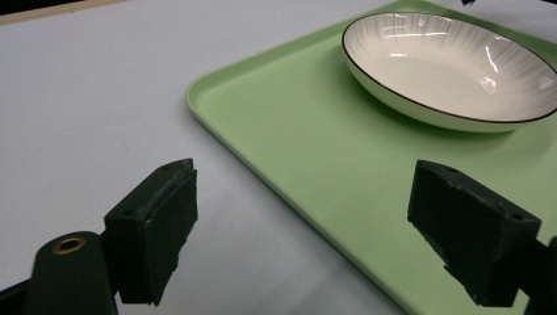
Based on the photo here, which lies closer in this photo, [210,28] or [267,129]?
[267,129]

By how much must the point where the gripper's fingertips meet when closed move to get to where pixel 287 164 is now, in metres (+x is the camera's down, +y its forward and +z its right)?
(-0.003, 0.089, -0.004)

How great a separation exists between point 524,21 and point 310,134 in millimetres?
412

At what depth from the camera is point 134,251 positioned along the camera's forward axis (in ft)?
0.212

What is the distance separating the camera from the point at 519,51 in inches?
10.78

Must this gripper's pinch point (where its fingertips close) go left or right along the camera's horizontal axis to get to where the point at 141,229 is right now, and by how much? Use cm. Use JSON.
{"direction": "left", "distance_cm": 4.0}

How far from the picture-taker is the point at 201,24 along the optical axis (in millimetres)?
339

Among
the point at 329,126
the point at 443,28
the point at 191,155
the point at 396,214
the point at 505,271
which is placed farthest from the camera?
the point at 443,28

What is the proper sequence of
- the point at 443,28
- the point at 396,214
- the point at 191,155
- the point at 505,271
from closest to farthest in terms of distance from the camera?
the point at 505,271, the point at 396,214, the point at 191,155, the point at 443,28

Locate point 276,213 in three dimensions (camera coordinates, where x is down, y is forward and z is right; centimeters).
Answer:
(3.5, 18.0, -0.1)

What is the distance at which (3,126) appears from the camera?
21.4cm

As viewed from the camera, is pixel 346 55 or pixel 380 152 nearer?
pixel 380 152

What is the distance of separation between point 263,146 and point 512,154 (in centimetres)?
19.5

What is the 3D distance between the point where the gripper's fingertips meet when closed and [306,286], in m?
0.074

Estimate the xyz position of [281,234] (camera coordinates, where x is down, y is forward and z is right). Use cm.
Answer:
(4.6, 17.2, 0.2)

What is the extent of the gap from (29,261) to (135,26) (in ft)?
0.898

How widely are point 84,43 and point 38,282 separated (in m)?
0.326

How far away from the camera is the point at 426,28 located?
1.013 ft

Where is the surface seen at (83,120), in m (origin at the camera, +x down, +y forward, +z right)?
(-0.030, 0.224, -0.155)

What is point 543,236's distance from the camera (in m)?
0.178

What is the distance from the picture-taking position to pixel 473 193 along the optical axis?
7.4 centimetres

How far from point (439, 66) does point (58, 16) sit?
43.3 centimetres

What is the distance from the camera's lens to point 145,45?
11.84 inches

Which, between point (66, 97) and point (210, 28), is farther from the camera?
point (210, 28)

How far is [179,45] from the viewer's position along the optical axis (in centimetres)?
30.5

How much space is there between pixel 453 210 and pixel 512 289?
2.2 cm

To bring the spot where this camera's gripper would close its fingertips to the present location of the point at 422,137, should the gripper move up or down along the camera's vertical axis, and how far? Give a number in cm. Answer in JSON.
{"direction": "up", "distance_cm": 2.4}
